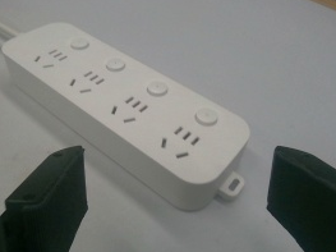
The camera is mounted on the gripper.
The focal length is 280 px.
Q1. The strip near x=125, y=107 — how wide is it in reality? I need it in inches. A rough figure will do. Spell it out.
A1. Three inches

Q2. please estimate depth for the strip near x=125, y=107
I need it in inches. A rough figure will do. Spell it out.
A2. Seven inches

